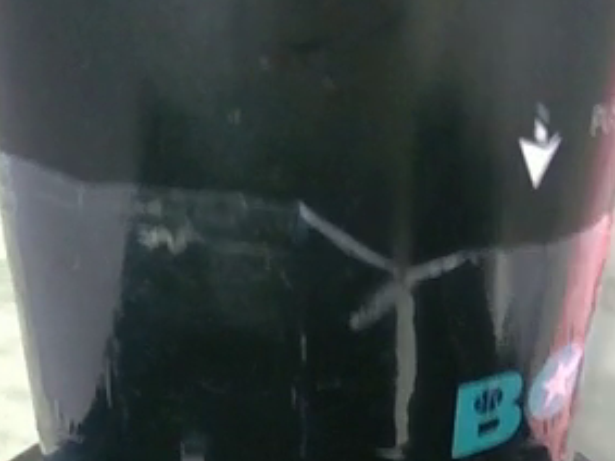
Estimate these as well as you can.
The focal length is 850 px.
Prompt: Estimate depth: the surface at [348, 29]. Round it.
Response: 7 centimeters

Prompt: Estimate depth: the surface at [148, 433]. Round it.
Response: 8 centimeters

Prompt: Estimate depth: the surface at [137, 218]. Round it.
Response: 7 centimeters

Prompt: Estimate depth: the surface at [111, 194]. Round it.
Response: 7 centimeters

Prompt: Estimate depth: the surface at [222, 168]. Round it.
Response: 7 centimeters

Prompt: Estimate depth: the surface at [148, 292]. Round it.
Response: 8 centimeters

